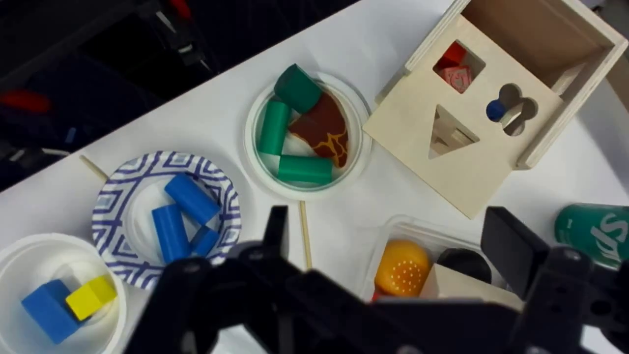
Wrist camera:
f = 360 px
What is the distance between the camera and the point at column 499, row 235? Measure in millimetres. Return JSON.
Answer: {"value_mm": 144}
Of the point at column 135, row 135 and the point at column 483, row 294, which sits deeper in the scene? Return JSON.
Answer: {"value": "point at column 135, row 135"}
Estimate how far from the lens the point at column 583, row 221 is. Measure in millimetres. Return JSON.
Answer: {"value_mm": 415}
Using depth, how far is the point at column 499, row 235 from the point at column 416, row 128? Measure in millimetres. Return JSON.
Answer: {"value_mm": 191}
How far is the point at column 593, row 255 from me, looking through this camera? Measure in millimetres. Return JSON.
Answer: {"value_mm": 406}
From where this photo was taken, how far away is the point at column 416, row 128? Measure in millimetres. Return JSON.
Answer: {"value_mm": 321}
